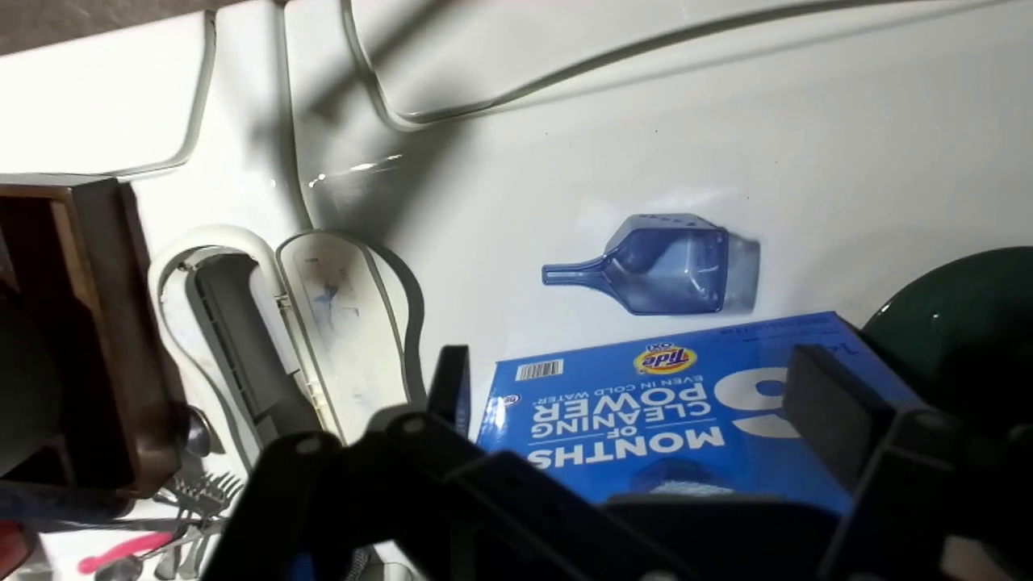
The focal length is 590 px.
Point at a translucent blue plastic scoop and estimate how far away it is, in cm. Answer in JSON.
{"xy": [658, 269], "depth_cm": 48.6}
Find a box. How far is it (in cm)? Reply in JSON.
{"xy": [636, 416], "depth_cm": 39.4}
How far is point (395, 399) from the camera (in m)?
0.534
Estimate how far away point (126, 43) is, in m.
0.514
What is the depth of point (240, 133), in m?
0.490
